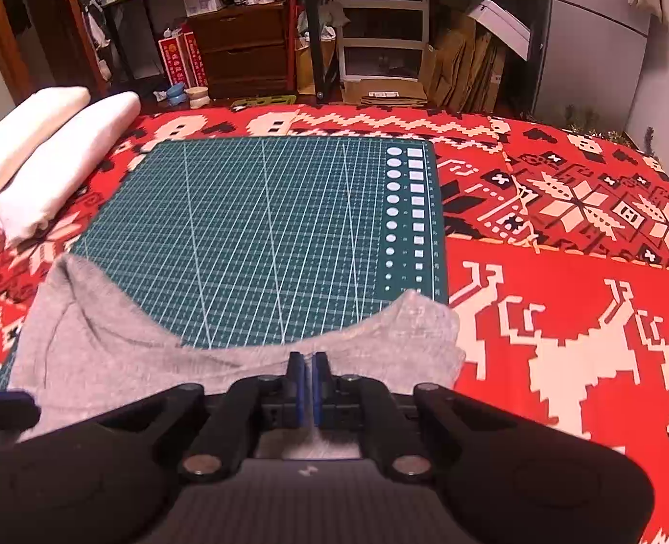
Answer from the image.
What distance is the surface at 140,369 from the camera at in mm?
The camera is 162 millimeters from the surface at 140,369.
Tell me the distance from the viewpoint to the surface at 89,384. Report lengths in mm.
It's roughly 154 millimeters from the lens.
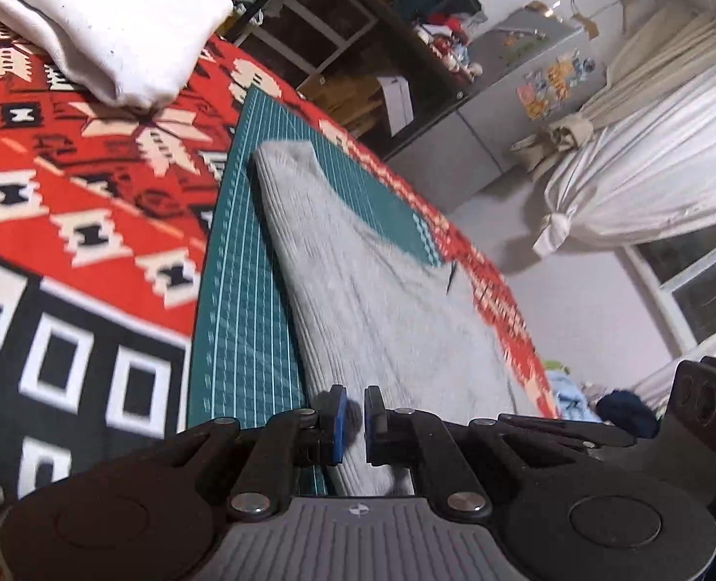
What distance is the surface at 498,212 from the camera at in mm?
The camera is 1827 millimeters from the surface at 498,212.
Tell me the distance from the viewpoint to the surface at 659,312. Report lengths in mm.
It's roughly 1087 millimeters from the lens.
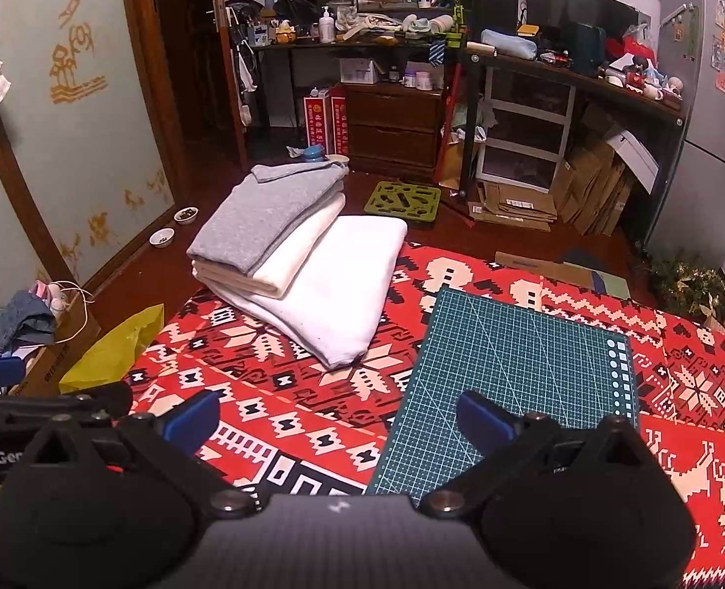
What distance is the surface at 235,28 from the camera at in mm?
The camera is 1436 millimeters from the surface at 235,28.
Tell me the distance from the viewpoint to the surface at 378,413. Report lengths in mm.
It's roughly 368 millimeters from the lens.
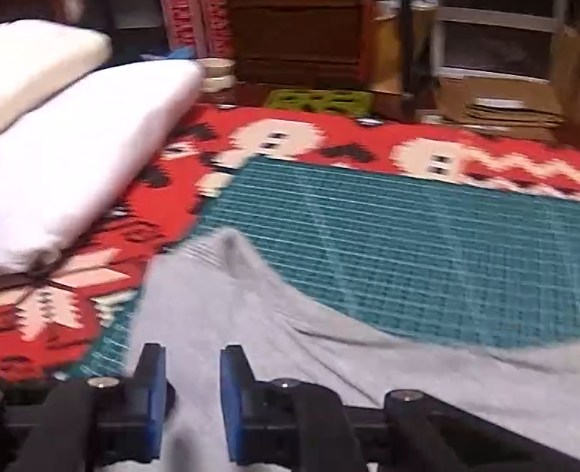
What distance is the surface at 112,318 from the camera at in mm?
The camera is 272 millimeters from the surface at 112,318.
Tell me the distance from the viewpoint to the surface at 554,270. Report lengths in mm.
It's roughly 281 millimeters from the lens.
